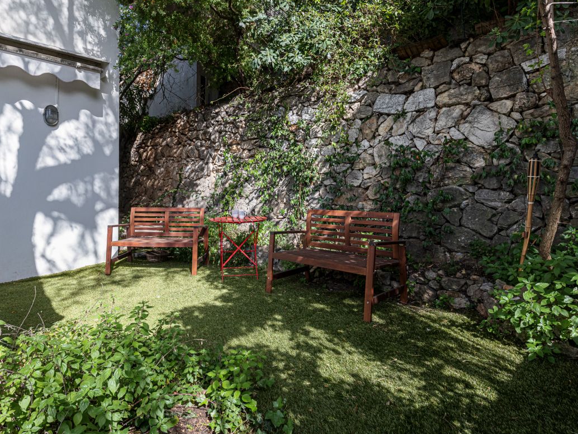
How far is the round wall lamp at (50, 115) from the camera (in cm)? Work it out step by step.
Opposite edges: (51, 104), (51, 126)
Physical size: about 30.3 cm
Apparent size = 126 - 104 = 22 px
Focal length: about 350 px
Depth = focal length * physical size / apparent size = 350 * 30.3 / 22 = 482.0 cm
